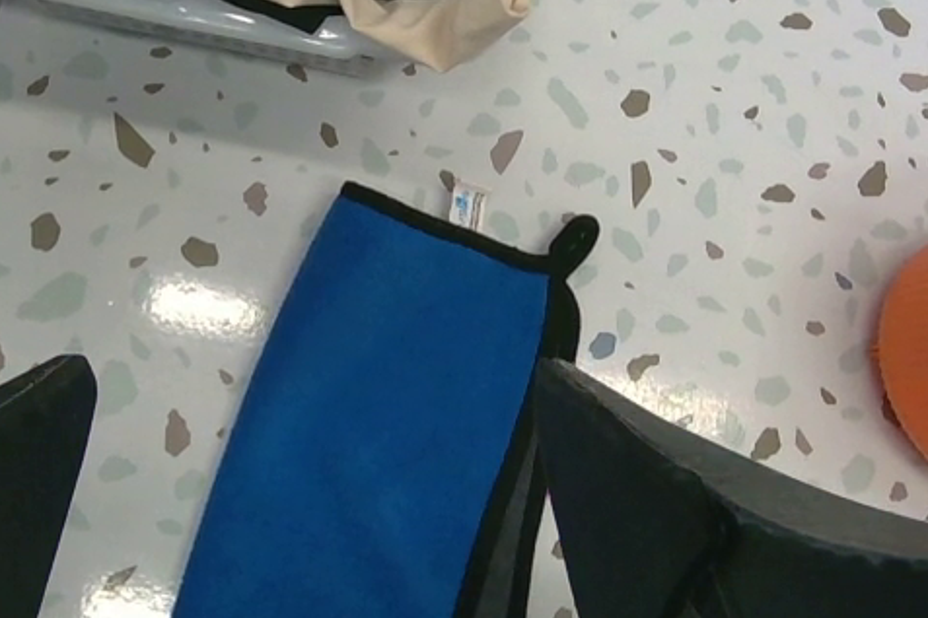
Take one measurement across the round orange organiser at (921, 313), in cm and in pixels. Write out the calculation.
Actual span ≈ 9.8 cm
Edge pixels: (920, 251), (920, 451)
Span in pixels = 451 - 251 = 200 px
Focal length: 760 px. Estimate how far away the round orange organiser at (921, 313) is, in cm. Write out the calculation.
Distance = focal length * actual span / span in pixels = 760 * 9.8 / 200 = 37.2 cm
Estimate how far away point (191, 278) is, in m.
0.37
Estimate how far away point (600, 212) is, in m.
0.40
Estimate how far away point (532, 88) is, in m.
0.41
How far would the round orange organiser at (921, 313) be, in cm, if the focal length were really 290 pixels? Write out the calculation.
Distance = focal length * actual span / span in pixels = 290 * 9.8 / 200 = 14.2 cm
